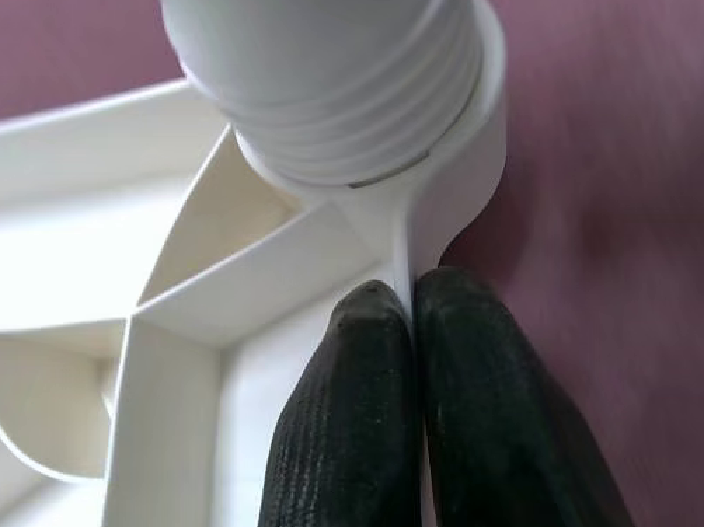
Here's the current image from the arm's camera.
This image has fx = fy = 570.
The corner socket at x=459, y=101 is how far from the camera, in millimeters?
91 mm

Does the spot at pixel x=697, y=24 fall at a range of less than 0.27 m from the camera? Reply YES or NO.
YES

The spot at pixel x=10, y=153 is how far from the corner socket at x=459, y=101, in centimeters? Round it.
15 cm

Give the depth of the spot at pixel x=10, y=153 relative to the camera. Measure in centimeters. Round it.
18 cm

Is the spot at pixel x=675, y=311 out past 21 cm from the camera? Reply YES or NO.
NO

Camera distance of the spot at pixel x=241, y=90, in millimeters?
78 mm

